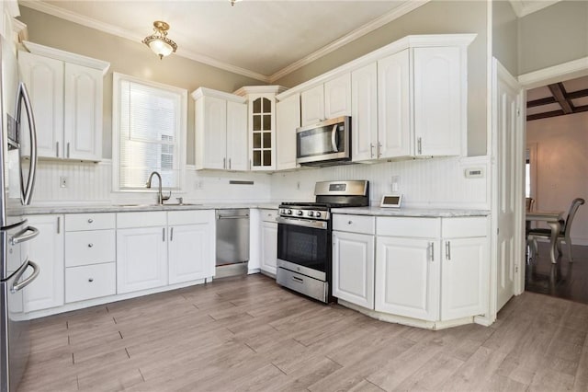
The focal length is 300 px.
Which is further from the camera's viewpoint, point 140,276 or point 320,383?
point 140,276

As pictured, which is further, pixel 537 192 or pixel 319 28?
pixel 537 192

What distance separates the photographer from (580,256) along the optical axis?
5113 mm

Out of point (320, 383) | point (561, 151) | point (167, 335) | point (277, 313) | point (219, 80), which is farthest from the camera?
point (561, 151)

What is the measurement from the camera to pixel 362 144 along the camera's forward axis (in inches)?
121

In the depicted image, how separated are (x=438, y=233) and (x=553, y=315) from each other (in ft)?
4.61

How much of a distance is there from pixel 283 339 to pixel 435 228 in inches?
56.2

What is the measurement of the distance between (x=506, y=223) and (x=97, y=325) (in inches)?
147

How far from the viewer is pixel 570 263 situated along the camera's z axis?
455 cm

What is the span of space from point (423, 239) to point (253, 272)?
7.75 feet

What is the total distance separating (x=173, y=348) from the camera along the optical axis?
6.72 feet

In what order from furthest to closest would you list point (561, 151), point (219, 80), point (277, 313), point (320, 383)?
point (561, 151) → point (219, 80) → point (277, 313) → point (320, 383)

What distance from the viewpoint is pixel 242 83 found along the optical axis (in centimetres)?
463

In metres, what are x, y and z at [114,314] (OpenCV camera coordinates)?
(-1.60, 1.05, 2.63)

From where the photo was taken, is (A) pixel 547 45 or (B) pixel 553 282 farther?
(B) pixel 553 282

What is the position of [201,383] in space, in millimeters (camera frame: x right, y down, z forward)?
(-517, 1046, 1657)

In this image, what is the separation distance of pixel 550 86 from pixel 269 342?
5.80 metres

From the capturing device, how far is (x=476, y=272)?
244 centimetres

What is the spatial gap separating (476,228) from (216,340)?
2.21 m

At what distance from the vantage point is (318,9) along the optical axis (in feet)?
10.3

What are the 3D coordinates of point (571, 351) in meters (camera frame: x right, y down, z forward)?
(1.88, 1.05, 2.00)

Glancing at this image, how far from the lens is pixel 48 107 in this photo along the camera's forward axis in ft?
9.23

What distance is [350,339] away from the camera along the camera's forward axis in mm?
2172
